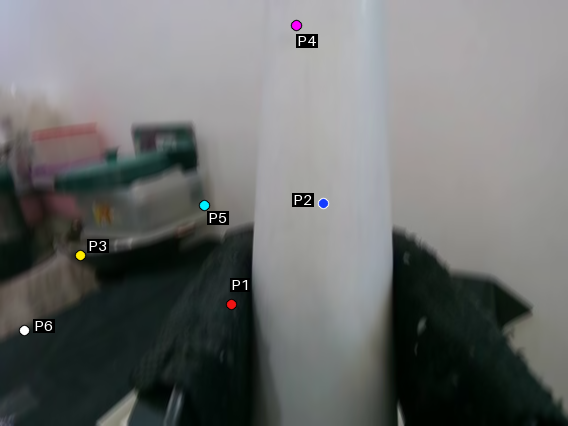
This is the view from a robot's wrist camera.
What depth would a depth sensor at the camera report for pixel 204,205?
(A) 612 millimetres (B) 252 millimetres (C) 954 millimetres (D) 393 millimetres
C
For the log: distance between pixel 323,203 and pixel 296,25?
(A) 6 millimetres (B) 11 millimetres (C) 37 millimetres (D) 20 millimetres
C
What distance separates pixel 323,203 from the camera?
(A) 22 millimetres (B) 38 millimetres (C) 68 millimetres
C
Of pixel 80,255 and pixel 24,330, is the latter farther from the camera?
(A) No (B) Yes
A
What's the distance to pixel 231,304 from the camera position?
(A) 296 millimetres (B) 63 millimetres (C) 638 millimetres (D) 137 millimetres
B
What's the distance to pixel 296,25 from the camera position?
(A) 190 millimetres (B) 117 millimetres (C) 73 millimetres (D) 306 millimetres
C
